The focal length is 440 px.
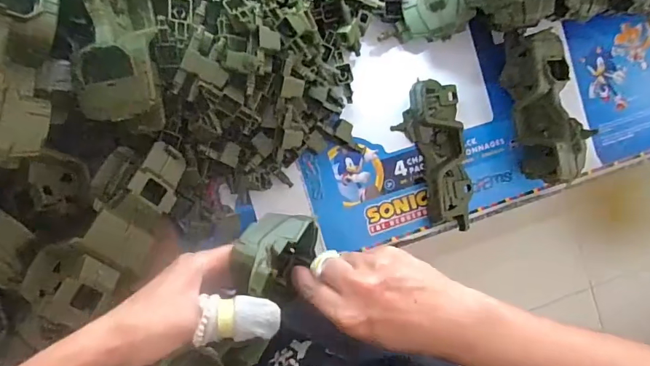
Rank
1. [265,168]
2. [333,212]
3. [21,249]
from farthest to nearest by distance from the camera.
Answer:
[333,212] → [265,168] → [21,249]

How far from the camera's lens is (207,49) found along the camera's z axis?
43.6 centimetres

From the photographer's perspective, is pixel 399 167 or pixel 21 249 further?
pixel 399 167

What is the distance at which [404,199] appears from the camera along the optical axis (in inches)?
21.54

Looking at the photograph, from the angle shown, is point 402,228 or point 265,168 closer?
point 265,168

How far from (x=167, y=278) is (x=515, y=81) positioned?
1.492ft

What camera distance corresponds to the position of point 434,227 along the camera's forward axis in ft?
1.77

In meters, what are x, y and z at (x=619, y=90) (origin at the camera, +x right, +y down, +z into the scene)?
(0.392, -0.123, 0.585)

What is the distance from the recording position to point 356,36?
509 millimetres

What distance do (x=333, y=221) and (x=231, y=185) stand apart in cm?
13.0

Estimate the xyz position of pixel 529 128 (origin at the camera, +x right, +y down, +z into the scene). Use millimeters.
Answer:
(252, -66, 538)

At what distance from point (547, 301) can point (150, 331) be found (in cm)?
152.2

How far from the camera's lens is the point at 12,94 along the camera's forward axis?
335 mm

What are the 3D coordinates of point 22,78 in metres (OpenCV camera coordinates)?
(-0.257, -0.089, 0.380)

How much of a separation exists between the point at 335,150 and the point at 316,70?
0.10 meters

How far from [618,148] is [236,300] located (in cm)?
56.9

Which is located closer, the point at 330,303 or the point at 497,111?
the point at 330,303

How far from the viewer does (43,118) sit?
348 mm

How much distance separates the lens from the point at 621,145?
590 millimetres

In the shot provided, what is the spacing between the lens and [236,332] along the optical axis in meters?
0.25

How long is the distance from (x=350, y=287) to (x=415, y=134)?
0.31 metres

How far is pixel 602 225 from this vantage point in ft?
4.47

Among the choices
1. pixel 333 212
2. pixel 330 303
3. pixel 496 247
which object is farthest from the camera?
pixel 496 247
